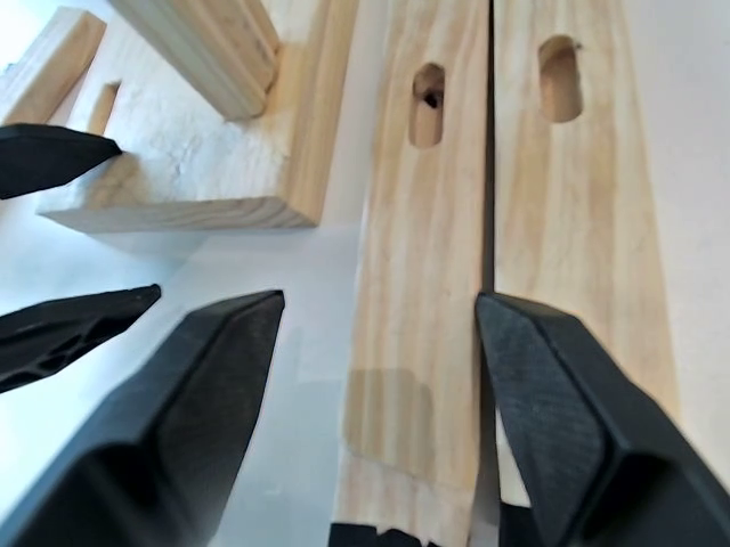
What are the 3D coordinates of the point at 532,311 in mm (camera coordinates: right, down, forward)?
(33, 4, 71)

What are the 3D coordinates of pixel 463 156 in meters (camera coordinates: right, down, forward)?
(0.028, -0.041, 0.105)

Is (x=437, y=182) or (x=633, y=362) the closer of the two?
(x=633, y=362)

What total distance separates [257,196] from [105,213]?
0.083 meters

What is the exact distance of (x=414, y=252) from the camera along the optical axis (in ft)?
0.337

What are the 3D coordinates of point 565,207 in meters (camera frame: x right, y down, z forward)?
(0.052, -0.022, 0.093)

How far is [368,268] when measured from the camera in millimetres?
106

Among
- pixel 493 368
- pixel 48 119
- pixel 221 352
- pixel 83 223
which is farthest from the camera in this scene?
pixel 48 119

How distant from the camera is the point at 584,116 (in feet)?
0.321

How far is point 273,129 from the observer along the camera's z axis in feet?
0.417

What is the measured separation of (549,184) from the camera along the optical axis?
3.79 inches

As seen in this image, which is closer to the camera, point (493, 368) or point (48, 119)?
point (493, 368)

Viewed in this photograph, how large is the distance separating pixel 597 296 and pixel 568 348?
0.115 ft

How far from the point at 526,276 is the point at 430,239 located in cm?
2.8

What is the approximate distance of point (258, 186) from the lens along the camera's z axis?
12.3 centimetres

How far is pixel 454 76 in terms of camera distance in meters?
0.113

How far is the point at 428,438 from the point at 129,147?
168 millimetres

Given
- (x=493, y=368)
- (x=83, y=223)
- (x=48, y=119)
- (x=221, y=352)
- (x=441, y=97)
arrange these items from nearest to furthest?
(x=221, y=352) → (x=493, y=368) → (x=441, y=97) → (x=83, y=223) → (x=48, y=119)

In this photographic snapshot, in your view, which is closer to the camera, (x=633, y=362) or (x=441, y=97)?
(x=633, y=362)

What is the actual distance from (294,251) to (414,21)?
9.4 cm

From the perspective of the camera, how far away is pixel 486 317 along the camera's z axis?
0.089 metres

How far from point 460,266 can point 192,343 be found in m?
0.069

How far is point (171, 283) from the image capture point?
0.157 metres
